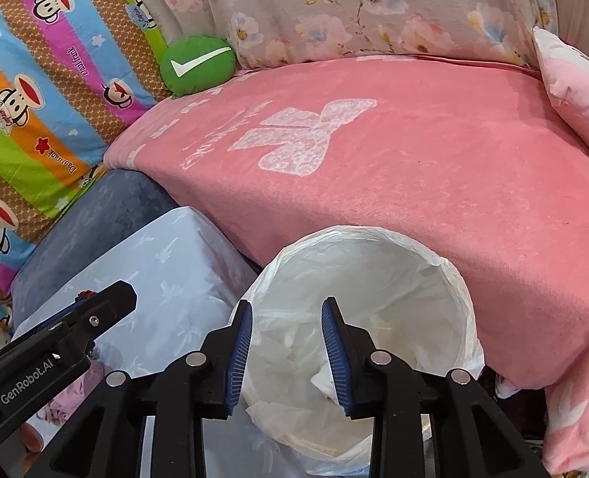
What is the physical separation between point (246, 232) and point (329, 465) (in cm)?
40.4

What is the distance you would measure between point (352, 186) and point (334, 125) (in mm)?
177

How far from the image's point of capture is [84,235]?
0.62 meters

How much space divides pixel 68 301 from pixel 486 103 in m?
0.94

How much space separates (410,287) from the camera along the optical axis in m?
0.31

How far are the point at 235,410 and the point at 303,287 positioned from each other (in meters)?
0.18

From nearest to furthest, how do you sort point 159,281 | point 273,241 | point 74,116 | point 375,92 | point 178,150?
point 159,281 < point 273,241 < point 375,92 < point 178,150 < point 74,116

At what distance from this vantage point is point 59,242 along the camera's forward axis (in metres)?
0.65

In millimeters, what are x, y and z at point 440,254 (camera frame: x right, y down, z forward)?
(154, 15, 256)

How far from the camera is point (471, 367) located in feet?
0.57

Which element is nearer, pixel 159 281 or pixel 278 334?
pixel 278 334

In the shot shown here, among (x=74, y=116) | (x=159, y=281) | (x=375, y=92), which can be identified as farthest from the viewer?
(x=74, y=116)

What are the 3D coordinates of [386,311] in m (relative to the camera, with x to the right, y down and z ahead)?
(0.140, 0.109, 0.383)

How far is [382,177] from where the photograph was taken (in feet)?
1.08

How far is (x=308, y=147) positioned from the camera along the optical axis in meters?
0.41

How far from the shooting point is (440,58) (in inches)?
22.90

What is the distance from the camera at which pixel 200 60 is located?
937 mm

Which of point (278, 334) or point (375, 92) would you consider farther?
point (375, 92)

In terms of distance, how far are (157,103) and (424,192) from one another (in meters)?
1.20

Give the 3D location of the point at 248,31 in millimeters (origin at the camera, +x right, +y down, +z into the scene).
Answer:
(-174, -823, 824)

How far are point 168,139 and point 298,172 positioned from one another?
0.51 metres

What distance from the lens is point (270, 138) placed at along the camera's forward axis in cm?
47.3

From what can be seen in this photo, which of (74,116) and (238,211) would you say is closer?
(238,211)
